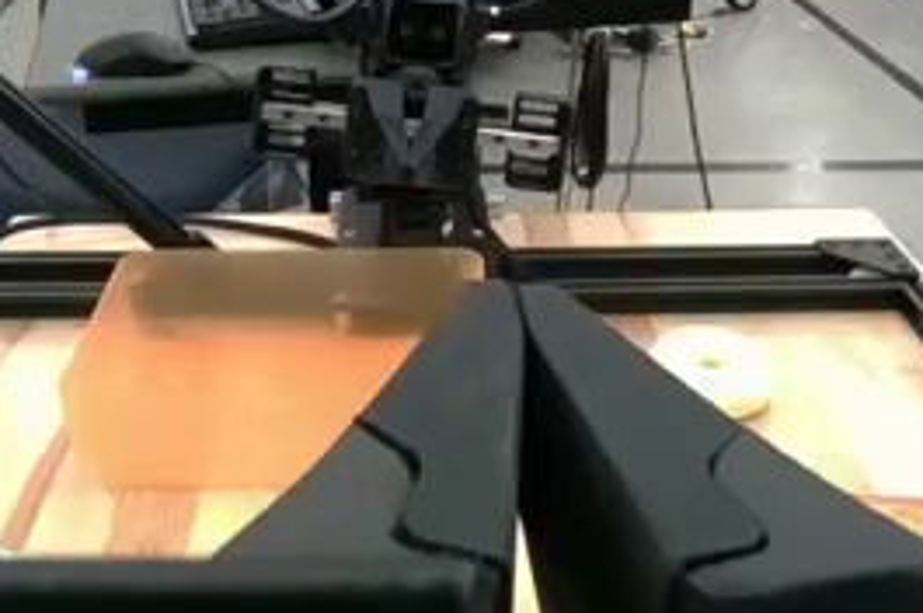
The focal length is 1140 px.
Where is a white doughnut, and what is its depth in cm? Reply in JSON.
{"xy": [712, 360], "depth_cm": 75.1}
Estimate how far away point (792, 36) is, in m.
4.43
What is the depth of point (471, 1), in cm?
67.2
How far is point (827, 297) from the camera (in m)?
0.85
